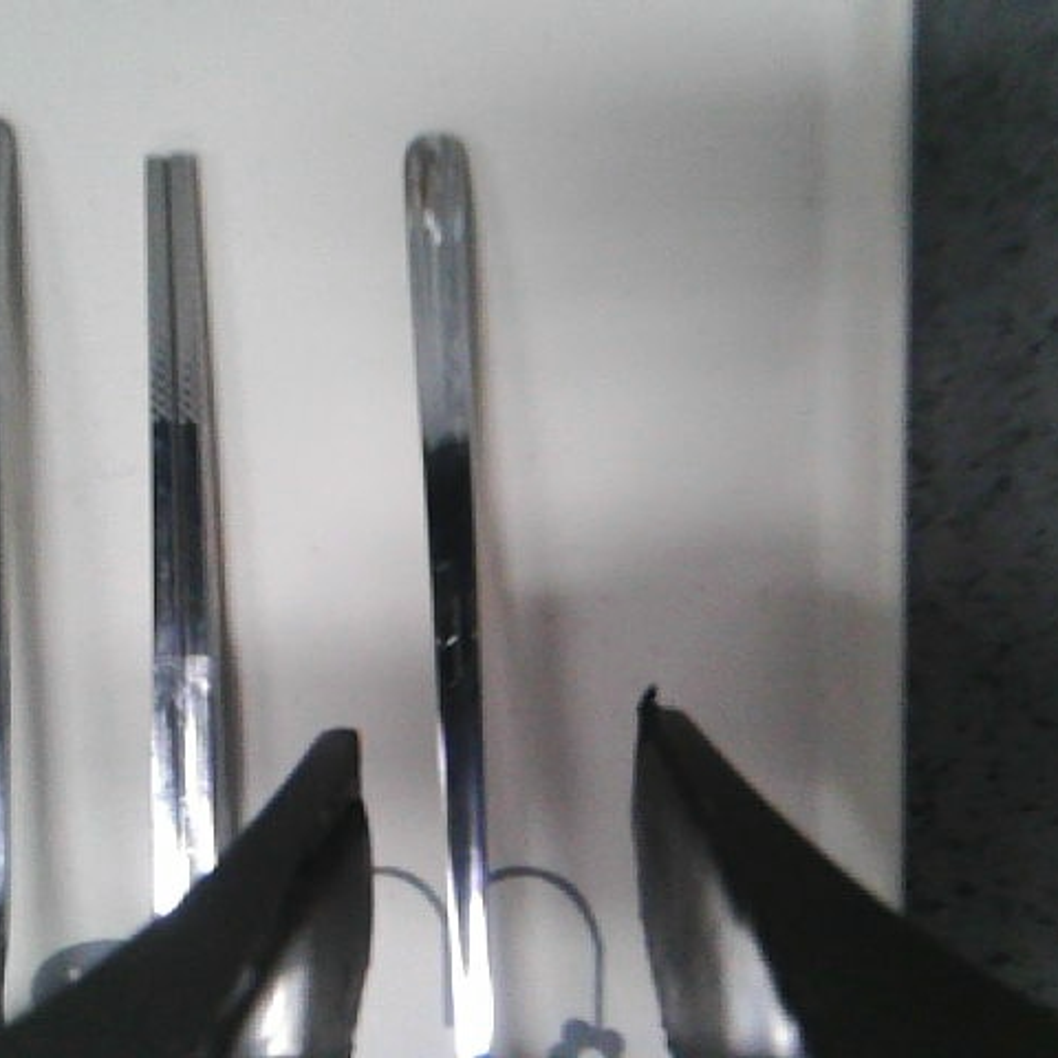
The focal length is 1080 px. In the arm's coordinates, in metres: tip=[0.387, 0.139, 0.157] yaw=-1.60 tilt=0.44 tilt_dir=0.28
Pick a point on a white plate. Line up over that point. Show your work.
White plate: at (693, 164)
Going straight down, the gripper lands at: (552, 736)
Error right in the image ≈ 0.024 m
Error up in the image ≈ 0.084 m
Image right, in the arm's axes = (cos(yaw), sin(yaw)) = (cos(-1.60), sin(-1.60)) = (-0.029, -1.000)
Image up, in the arm's axes = (-sin(yaw), cos(yaw)) = (1.000, -0.029)
Move = error right × image right + error up × image up = 0.024 × (-0.029, -1.000) + 0.084 × (1.000, -0.029) = (0.083, -0.026) m
Goal = tip + move = (0.387, 0.139) + (0.083, -0.026) = (0.470, 0.113) m
Length of the move = √(0.083² + (-0.026)²) = 0.087 m
Lined up already (within 0.02 m)? 0.087 ≥ 0.02, so no
